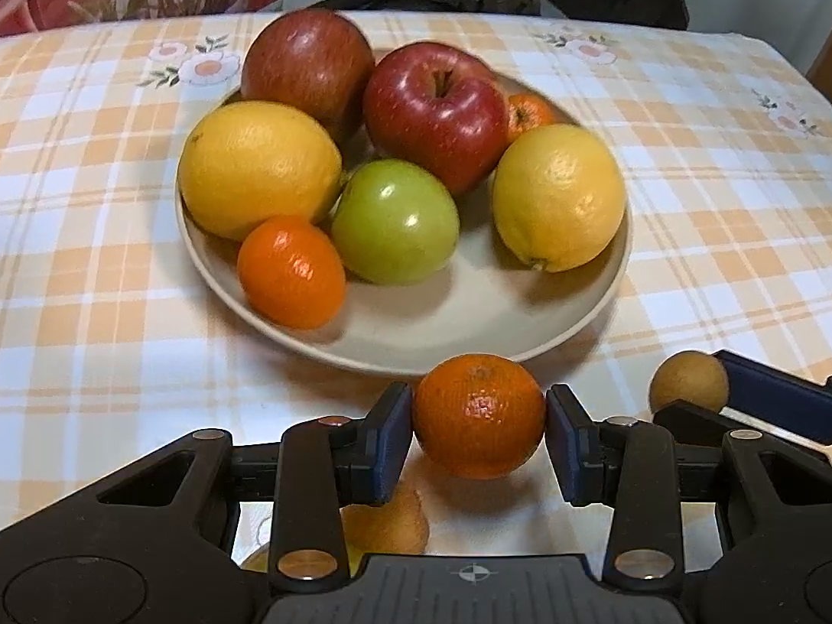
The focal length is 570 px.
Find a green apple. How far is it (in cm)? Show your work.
Location: (395, 224)
Edge pixels: (340, 197), (452, 253)
Size in the image = sqrt((452 - 340)^2 + (253 - 197)^2) = 125 px
Actual size: about 4.5 cm
Depth = focal length * actual size / size in the image = 570 * 4.5 / 125 = 20.5 cm
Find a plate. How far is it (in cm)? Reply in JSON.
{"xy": [485, 303], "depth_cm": 22.8}
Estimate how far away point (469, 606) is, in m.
0.055
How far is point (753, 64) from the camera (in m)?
0.467
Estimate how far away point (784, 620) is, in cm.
4.6
